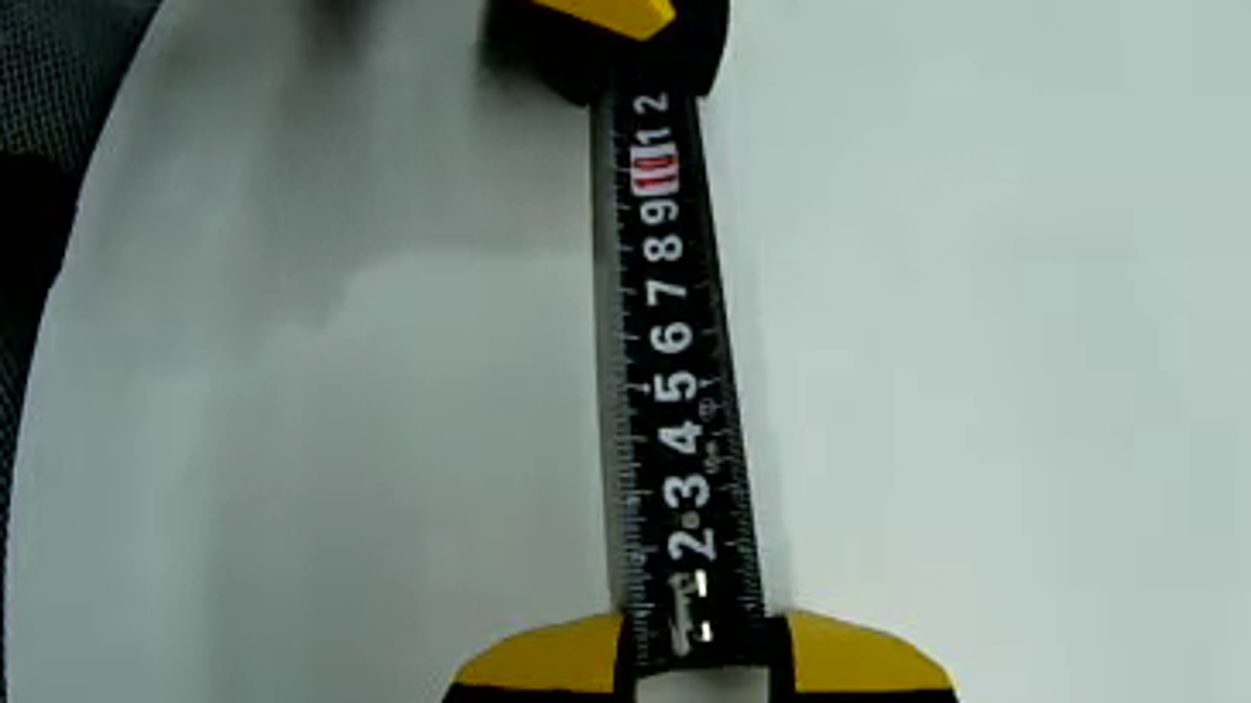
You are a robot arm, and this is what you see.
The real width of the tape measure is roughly 2.2 cm.
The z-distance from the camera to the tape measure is 11.8 cm.
